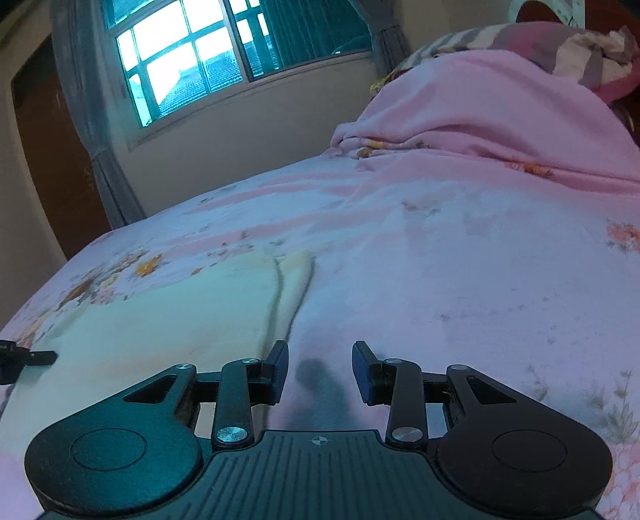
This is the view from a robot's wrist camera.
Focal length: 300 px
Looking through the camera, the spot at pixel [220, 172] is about 64.0 inches away.
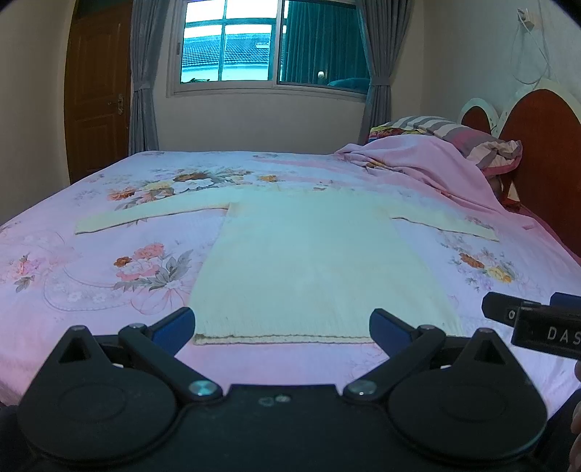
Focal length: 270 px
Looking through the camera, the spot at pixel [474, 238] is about 22.5 inches away.
